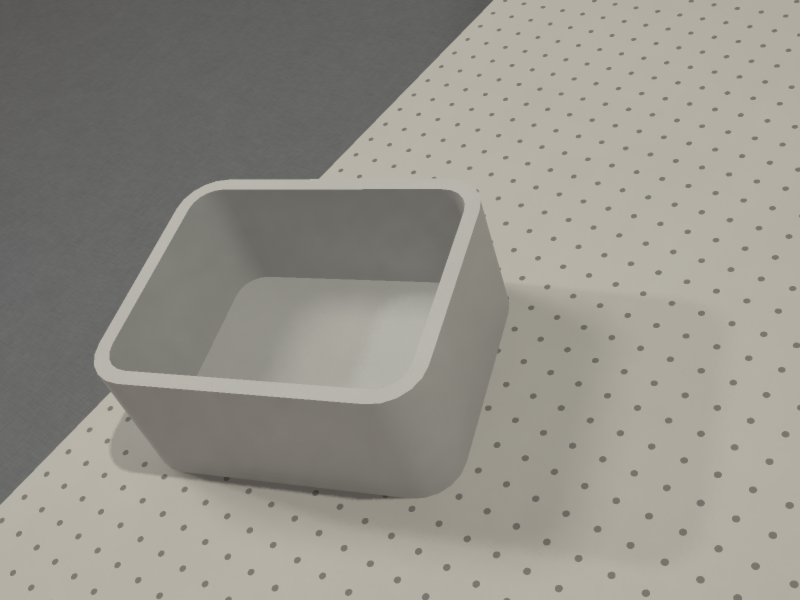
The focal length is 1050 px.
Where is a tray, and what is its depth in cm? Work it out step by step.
Position in the image: (314, 322)
Edges: (123, 302), (498, 346)
Size in the image = √((498 − 123)² + (346 − 302)²) = 378 px
True size ≈ 10.9 cm
Depth = focal length × true size / size in the image = 1050 × 10.9 / 378 = 30.3 cm
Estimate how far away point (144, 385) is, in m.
0.277
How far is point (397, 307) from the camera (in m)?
0.329
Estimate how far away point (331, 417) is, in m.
0.263
